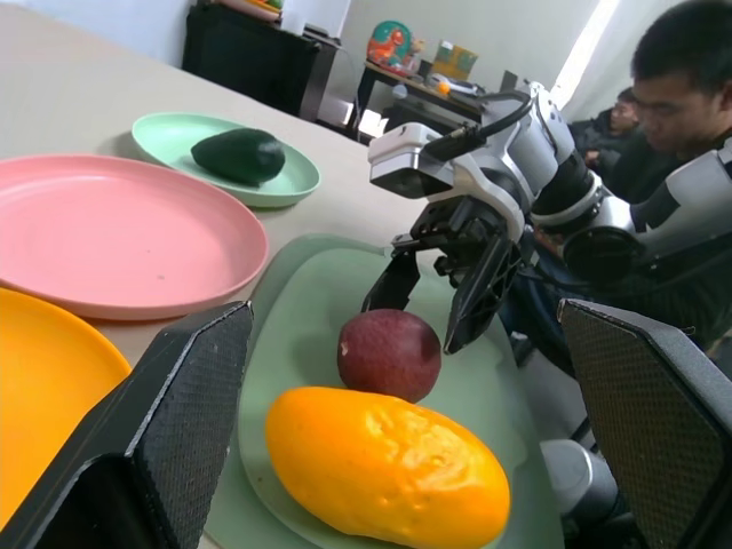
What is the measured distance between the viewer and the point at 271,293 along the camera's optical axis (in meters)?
0.32

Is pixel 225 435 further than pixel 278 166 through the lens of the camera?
No

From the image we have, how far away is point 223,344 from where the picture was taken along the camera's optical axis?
8.5 cm

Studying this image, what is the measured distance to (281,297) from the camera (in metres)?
0.31

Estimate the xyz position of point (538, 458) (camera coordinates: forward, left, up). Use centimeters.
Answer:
(26.6, -10.0, -10.7)

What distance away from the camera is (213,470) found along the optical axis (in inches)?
3.11

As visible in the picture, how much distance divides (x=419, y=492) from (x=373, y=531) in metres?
0.02

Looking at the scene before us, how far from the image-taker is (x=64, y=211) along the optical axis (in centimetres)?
30.8

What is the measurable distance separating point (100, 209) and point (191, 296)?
11.1 cm

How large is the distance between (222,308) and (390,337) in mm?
162

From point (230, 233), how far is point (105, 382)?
0.17 meters

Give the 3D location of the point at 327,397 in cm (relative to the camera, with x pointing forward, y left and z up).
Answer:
(19.4, 1.7, -5.1)

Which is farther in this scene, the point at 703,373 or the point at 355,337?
the point at 355,337

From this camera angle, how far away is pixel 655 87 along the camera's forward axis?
0.69m

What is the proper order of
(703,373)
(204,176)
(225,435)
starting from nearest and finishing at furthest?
(703,373) < (225,435) < (204,176)

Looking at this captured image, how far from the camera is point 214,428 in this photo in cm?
7.9

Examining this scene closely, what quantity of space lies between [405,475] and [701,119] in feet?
2.41

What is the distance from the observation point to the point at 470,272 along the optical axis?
256 millimetres

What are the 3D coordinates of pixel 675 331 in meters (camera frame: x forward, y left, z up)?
(0.075, -0.052, -0.009)

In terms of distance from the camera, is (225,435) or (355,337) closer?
(225,435)

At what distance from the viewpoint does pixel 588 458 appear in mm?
410

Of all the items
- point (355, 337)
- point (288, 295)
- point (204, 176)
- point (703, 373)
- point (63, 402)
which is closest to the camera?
point (703, 373)

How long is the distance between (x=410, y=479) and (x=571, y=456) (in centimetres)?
32.2
